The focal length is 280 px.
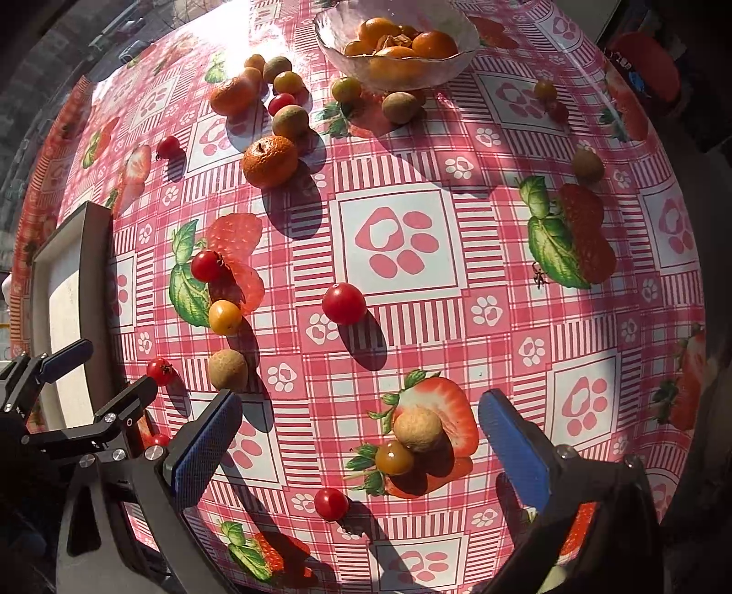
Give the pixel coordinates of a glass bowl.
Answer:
(438, 68)

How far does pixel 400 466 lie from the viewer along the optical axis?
0.14m

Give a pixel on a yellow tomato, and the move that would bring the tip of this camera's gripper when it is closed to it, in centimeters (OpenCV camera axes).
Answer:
(394, 457), offset (1.8, 4.4, 1.2)

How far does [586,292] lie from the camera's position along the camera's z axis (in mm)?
146

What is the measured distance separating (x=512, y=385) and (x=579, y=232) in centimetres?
11.7

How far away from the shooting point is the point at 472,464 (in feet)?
0.50

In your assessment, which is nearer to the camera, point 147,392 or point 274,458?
point 147,392

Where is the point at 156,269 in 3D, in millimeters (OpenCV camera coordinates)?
(-164, -34, 182)

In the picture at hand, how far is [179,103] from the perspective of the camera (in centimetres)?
19.3

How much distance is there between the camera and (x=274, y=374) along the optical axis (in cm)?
16.7

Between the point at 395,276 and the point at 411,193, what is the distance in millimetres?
54

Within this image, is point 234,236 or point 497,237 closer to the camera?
point 497,237

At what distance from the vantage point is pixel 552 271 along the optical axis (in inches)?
5.89

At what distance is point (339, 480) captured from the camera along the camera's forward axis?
16.1cm

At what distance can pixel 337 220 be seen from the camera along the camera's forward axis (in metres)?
0.17

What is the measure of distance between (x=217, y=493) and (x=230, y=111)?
30.8 centimetres

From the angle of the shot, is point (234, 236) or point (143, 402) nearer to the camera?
point (143, 402)

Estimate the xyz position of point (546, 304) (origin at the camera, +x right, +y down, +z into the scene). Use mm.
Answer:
(118, -5, 150)

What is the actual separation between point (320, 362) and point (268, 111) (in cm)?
18.7
